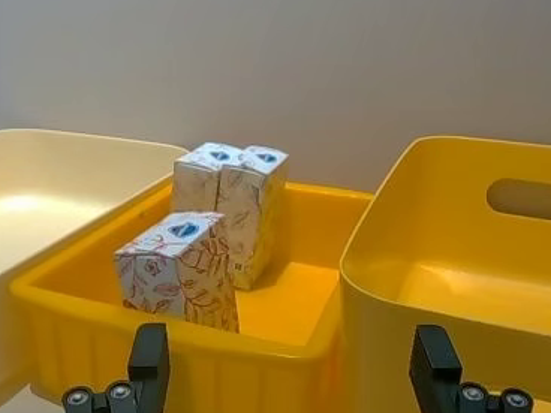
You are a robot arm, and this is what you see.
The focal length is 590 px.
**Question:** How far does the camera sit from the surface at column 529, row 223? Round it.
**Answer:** 0.48 m

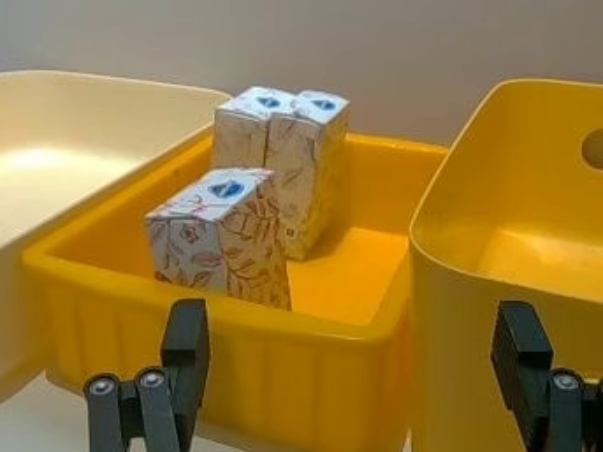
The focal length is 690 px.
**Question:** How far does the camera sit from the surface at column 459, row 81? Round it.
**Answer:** 0.49 m

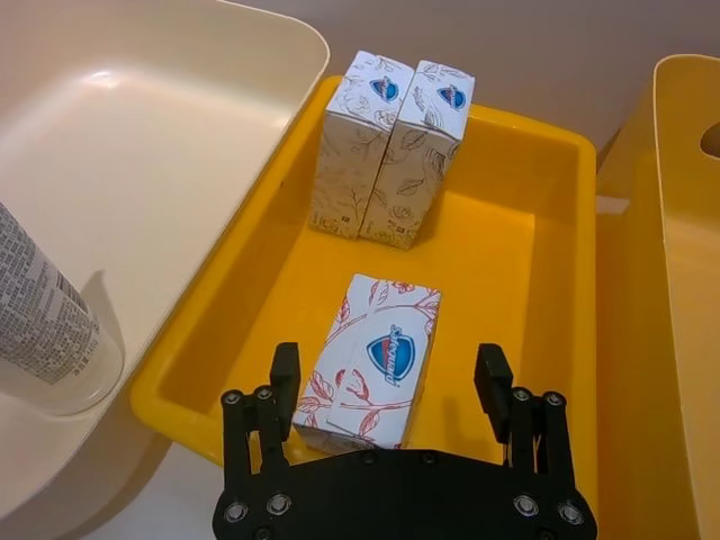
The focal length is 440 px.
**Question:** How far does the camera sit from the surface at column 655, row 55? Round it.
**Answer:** 0.27 m

